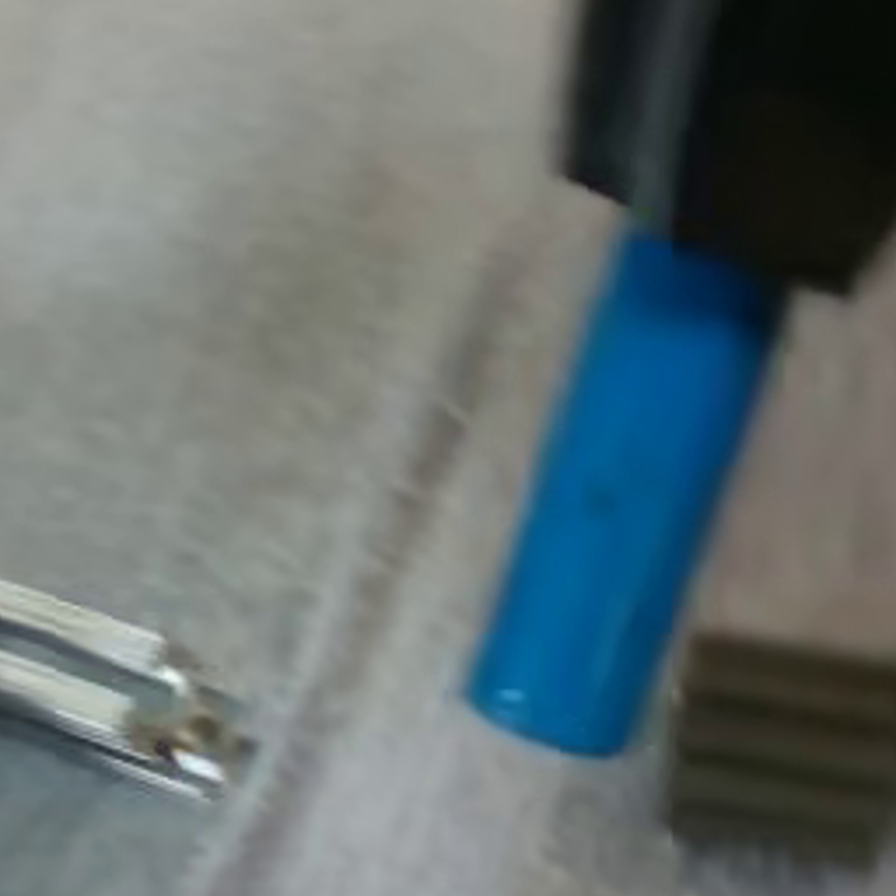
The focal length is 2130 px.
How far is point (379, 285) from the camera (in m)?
0.498
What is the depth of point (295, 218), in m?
0.513
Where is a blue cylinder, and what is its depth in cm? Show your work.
Position in the image: (649, 432)
Endpoints: (542, 469), (706, 529)
Size in the image = √((706 - 542)² + (529 - 469)²) = 175 px
Physical size ≈ 1.6 cm
Distance = focal length · physical size / size in the image = 2130 · 1.6 / 175 = 19.5 cm
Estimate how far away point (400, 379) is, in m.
0.484
